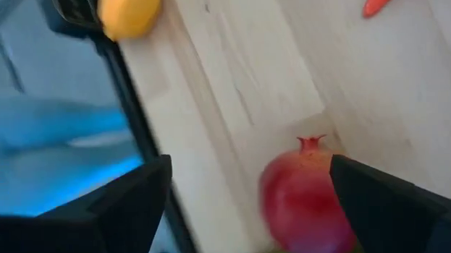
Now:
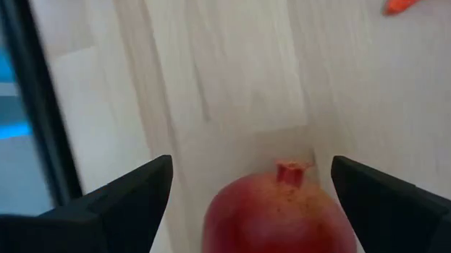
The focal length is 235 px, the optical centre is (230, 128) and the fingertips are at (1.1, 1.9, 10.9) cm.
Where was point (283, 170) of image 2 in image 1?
[303, 142]
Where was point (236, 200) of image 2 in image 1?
[275, 168]
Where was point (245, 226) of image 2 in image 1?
[281, 181]
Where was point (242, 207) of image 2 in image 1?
[279, 171]
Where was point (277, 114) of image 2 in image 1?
[302, 109]
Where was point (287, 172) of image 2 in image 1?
[305, 142]
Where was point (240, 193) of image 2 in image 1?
[278, 163]
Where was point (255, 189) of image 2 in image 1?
[287, 157]
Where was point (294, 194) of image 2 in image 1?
[312, 155]
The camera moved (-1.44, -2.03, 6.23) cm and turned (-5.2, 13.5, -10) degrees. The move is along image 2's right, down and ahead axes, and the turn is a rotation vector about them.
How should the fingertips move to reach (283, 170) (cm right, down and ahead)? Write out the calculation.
In image 1: (303, 142)
Lens distortion: small
With the camera's turn undone = (303, 142) rotated by (5.2, -13.5, 10) degrees = (244, 128)
Disparity in y = 128 - 170 = -42 px
Pixels from centre = 128 - 128 = 0 px
Depth = (focal length * move down - pixels from centre * move ahead) / disparity = (235 * (-2.03) - 0 * 6.23) / (-42) = (-477.05 - 0) / (-42) = -477.05 / (-42) = 11.4 cm
Right of the camera = (x - centre x) * depth / focal length = (283 - 230) * 11.4 / 235 = 2.6 cm
Down from the camera = (y - centre y) * depth / focal length = (170 - 128) * 11.4 / 235 = 2.0 cm
From the fingertips = (right, down, depth) - fingertips = (2.6, 2.0, 11.4) - (1.1, 1.9, 10.9) = (1.5, 0.1, 0.5) cm
Between the fingers? yes
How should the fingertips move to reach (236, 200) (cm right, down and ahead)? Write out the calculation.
In image 1: (275, 168)
Lens distortion: small
With the camera's turn undone = (275, 168) rotated by (5.2, -13.5, 10) degrees = (214, 148)
Disparity in y = 148 - 200 = -52 px
Pixels from centre = 148 - 128 = 20 px
Depth = (focal length * move down - pixels from centre * move ahead) / disparity = (235 * (-2.03) - 20 * 6.23) / (-52) = (-477.05 - 124.6) / (-52) = -601.65 / (-52) = 11.6 cm
Right of the camera = (x - centre x) * depth / focal length = (236 - 230) * 11.6 / 235 = 0.3 cm
Down from the camera = (y - centre y) * depth / focal length = (200 - 128) * 11.6 / 235 = 3.6 cm
From the fingertips = (right, down, depth) - fingertips = (0.3, 3.6, 11.6) - (1.1, 1.9, 10.9) = (-0.8, 1.7, 0.7) cm
Between the fingers? no
